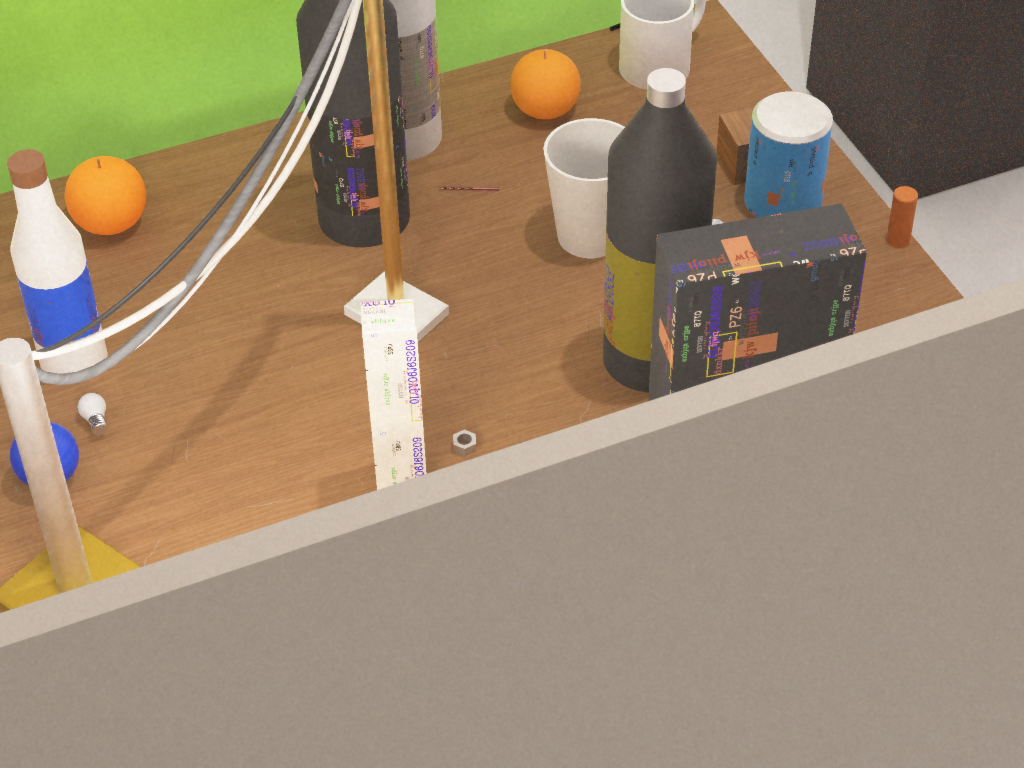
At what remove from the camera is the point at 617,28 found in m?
2.148

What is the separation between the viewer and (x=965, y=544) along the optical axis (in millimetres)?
1264

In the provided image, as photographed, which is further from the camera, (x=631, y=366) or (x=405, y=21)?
(x=405, y=21)

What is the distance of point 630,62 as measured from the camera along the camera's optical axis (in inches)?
81.50

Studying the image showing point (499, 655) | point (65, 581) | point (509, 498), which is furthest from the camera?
point (65, 581)

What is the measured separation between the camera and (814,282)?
62.88 inches

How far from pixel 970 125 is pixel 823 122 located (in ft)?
3.888

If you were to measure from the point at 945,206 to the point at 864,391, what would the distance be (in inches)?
79.03

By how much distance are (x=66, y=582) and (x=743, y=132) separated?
777 millimetres

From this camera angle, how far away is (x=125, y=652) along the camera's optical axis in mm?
1010

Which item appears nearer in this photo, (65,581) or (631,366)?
(65,581)

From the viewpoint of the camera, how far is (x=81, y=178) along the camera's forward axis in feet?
6.236

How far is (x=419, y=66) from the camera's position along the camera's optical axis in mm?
1935

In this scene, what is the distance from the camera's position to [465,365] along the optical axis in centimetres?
182.0

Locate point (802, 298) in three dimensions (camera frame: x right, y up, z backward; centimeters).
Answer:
(22.8, 6.7, -160.7)

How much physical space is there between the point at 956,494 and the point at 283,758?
0.425 meters

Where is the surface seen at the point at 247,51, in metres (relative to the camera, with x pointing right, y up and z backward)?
(-0.271, 0.341, -2.101)

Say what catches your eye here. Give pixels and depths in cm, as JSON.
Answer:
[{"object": "cylinder", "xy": [902, 216], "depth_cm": 188.7}, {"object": "bulb", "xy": [93, 412], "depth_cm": 176.1}]
